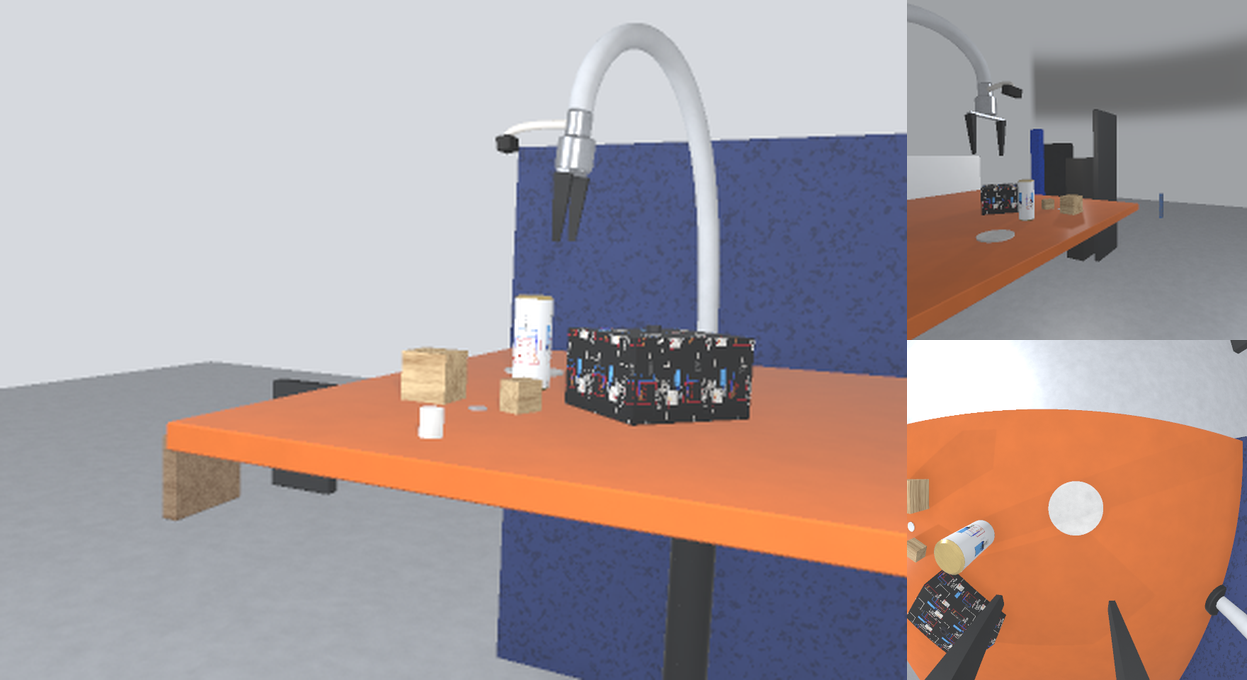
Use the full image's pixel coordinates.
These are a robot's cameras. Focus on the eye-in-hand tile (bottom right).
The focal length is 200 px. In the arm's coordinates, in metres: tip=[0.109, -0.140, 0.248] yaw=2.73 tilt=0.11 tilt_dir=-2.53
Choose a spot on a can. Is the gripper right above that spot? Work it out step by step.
Can: pixel (963, 547)
Spot straight below the gripper: (1061, 533)
Offset right in the image ≈ -0.132 m
Offset up in the image ≈ 0.011 m, after correcting for the viewing angle (in raw pixels, the point is below the landing spot)
Image right, in the arm's axes = (cos(yaw), sin(yaw)) = (cos(2.73), sin(2.73)) = (-0.916, 0.400)
Image up, in the arm's axes = (-sin(yaw), cos(yaw)) = (-0.400, -0.916)
Move = offset right × image right + offset up × image up = -0.132 × (-0.916, 0.400) + 0.011 × (-0.400, -0.916) = (0.117, -0.063) m
Target = tip + move = (0.109, -0.140) + (0.117, -0.063) = (0.226, -0.203) m
Distance to move = √(0.117² + (-0.063)²) = 0.133 m
Lined up (within 0.02 m)? 0.133 ≥ 0.02, so no
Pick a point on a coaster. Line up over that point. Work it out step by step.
Coaster: pixel (1076, 508)
Spot straight below the gripper: (1061, 533)
Offset right in the image ≈ 0.025 m
Offset up in the image ≈ 0.048 m
Image right, in the arm's axes = (cos(yaw), sin(yaw)) = (cos(2.73), sin(2.73)) = (-0.916, 0.400)
Image up, in the arm's axes = (-sin(yaw), cos(yaw)) = (-0.400, -0.916)
Move = offset right × image right + offset up × image up = 0.025 × (-0.916, 0.400) + 0.048 × (-0.400, -0.916) = (-0.042, -0.034) m
Target = tip + move = (0.109, -0.140) + (-0.042, -0.034) = (0.067, -0.174) m
Distance to move = √((-0.042)² + (-0.034)²) = 0.054 m
Lined up before moving (within 0.02 m)? 0.054 ≥ 0.02, so no
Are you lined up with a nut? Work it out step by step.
Nut: pixel (944, 630)
Spot straight below the gripper: (1061, 533)
Offset right in the image ≈ -0.231 m
Offset up in the image ≈ -0.176 m
Image right, in the arm's axes = (cos(yaw), sin(yaw)) = (cos(2.73), sin(2.73)) = (-0.916, 0.400)
Image up, in the arm's axes = (-sin(yaw), cos(yaw)) = (-0.400, -0.916)
Move = offset right × image right + offset up × image up = -0.231 × (-0.916, 0.400) + (-0.176) × (-0.400, -0.916) = (0.282, 0.069) m
Target = tip + move = (0.109, -0.140) + (0.282, 0.069) = (0.391, -0.071) m
Distance to move = √(0.282² + 0.069²) = 0.290 m
Lined up (within 0.02 m)? 0.290 ≥ 0.02, so no
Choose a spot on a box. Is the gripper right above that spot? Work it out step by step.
Box: pixel (948, 609)
Spot straight below the gripper: (1061, 533)
Offset right in the image ≈ -0.207 m
Offset up in the image ≈ -0.124 m
Image right, in the arm's axes = (cos(yaw), sin(yaw)) = (cos(2.73), sin(2.73)) = (-0.916, 0.400)
Image up, in the arm's axes = (-sin(yaw), cos(yaw)) = (-0.400, -0.916)
Move = offset right × image right + offset up × image up = -0.207 × (-0.916, 0.400) + (-0.124) × (-0.400, -0.916) = (0.239, 0.031) m
Target = tip + move = (0.109, -0.140) + (0.239, 0.031) = (0.348, -0.109) m
Distance to move = √(0.239² + 0.031²) = 0.241 m
Lined up (within 0.02 m)? 0.241 ≥ 0.02, so no
